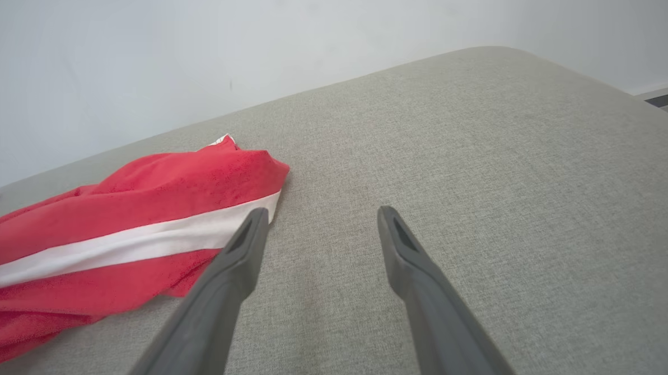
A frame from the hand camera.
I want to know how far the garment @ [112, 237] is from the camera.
Approx. 17.4 centimetres.
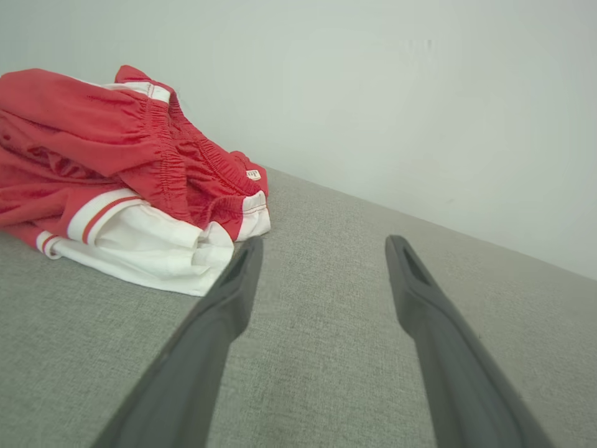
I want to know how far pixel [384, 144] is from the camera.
Approx. 58.4 centimetres.
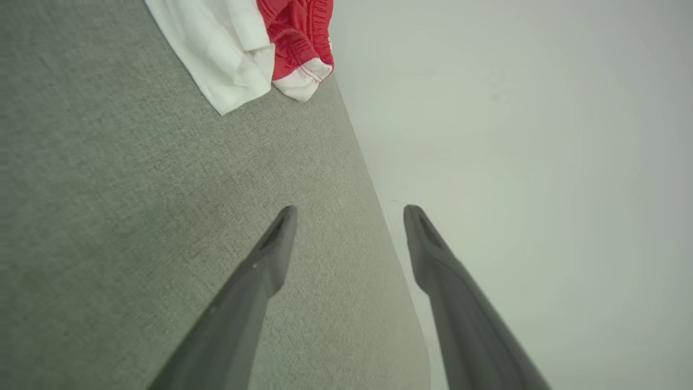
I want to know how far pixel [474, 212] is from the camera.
Approx. 64.1 centimetres.
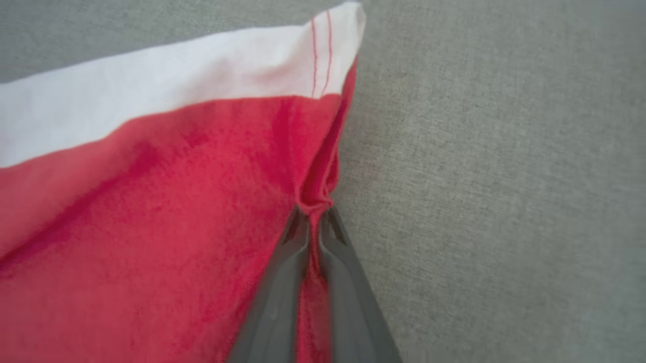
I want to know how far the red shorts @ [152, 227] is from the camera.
Approx. 10.1 centimetres.
